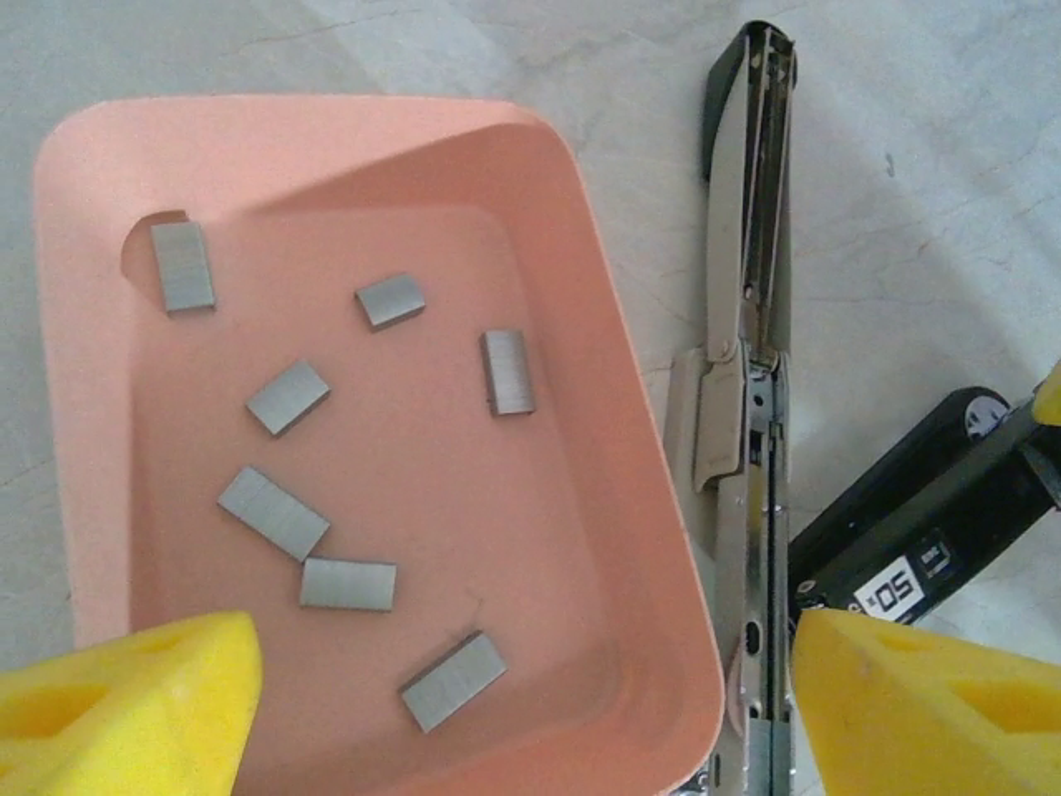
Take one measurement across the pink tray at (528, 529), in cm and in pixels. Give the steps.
True size ~ 13.2 cm
Opposite edges: (62, 480), (651, 420)
Size in pixels = sqrt((651 - 62)**2 + (480 - 420)**2) = 592 px
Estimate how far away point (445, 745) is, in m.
0.173
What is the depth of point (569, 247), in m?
0.189
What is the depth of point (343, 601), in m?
0.171
